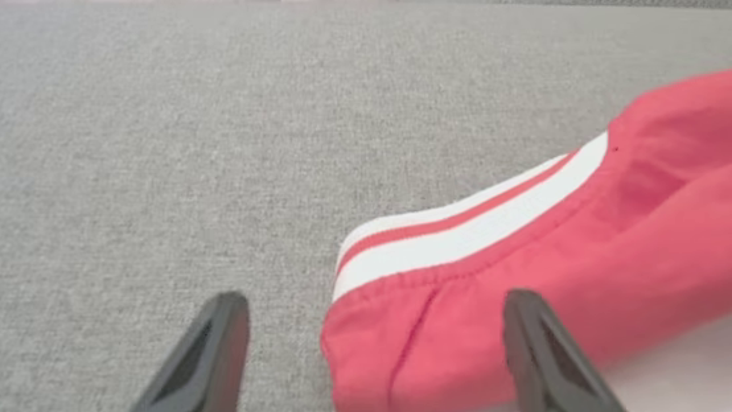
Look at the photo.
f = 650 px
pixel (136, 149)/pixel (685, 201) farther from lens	pixel (136, 149)
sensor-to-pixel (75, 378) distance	0.156 meters
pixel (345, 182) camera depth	0.217 meters
